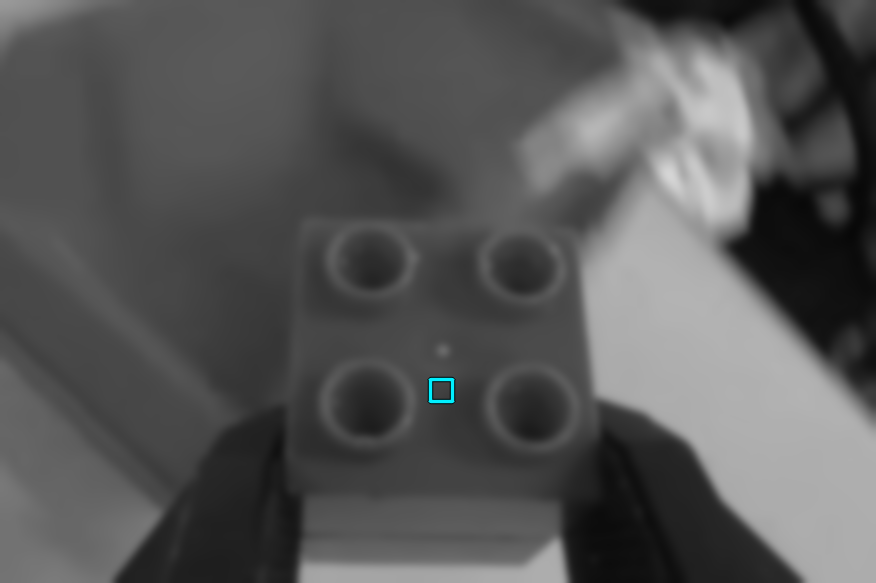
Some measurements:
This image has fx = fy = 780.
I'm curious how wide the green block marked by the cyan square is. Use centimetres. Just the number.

3.2

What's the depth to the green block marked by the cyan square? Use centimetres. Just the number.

8.3

